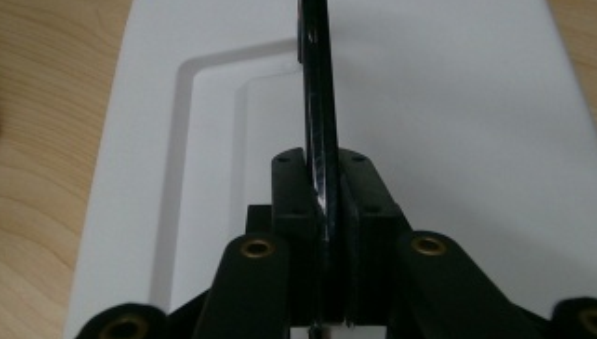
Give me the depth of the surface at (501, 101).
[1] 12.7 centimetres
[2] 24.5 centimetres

1

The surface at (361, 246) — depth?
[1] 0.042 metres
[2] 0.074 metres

2

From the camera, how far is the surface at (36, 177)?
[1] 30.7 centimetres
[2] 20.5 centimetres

2

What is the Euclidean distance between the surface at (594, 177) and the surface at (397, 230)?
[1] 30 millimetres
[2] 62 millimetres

2

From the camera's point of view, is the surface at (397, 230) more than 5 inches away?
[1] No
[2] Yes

1

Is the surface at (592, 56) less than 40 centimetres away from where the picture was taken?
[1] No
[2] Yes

2

